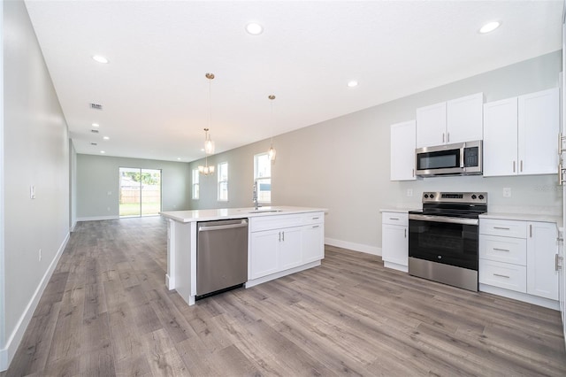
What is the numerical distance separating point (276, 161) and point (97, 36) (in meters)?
4.59

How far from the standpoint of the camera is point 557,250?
2.17m

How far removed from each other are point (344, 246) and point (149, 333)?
12.1 ft

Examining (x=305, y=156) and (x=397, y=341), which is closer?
(x=397, y=341)

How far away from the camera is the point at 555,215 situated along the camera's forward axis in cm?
262

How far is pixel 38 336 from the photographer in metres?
1.89

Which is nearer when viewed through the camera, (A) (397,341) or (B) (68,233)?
(A) (397,341)

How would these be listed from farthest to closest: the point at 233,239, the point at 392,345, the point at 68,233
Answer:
the point at 68,233
the point at 233,239
the point at 392,345

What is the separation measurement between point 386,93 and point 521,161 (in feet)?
6.36

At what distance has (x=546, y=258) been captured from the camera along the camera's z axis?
236cm

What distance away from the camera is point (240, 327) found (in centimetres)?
204

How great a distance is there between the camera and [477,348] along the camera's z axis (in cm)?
178

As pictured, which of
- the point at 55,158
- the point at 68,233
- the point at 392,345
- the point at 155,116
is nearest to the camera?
the point at 392,345

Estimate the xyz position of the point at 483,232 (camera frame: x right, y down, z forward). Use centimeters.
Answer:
(230, 50, 274)

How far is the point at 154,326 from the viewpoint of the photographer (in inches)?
80.5

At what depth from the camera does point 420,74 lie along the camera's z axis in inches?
125

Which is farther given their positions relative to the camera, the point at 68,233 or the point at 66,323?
the point at 68,233

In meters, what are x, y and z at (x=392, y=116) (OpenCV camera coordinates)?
(1.87, -1.23, 4.08)

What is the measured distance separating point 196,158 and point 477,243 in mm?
10267

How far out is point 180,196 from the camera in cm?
1169

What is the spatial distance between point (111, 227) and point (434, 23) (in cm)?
901

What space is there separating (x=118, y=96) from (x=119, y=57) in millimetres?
1365

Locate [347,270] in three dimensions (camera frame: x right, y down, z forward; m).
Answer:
(0.94, 1.20, 3.50)
